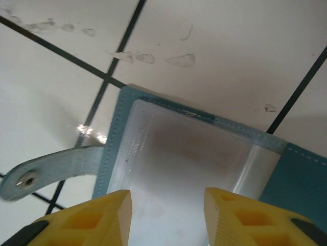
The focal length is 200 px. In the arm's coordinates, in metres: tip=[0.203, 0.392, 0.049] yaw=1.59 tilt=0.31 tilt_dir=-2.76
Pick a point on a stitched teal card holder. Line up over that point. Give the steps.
Stitched teal card holder: at (301, 179)
Going straight down, the gripper lands at: (173, 171)
Gap right in the image ≈ 0.072 m
Gap up in the image ≈ 0.001 m
Image right, in the arm's axes = (cos(yaw), sin(yaw)) = (cos(1.59), sin(1.59)) = (-0.019, 1.000)
Image up, in the arm's axes = (-sin(yaw), cos(yaw)) = (-1.000, -0.019)
Move = gap right × image right + gap up × image up = 0.072 × (-0.019, 1.000) + 0.001 × (-1.000, -0.019) = (-0.002, 0.072) m
Goal = tip + move = (0.203, 0.392) + (-0.002, 0.072) = (0.201, 0.464) m
Length of the move = √((-0.002)² + 0.072²) = 0.072 m
Lined up already (within 0.02 m)? 0.072 ≥ 0.02, so no
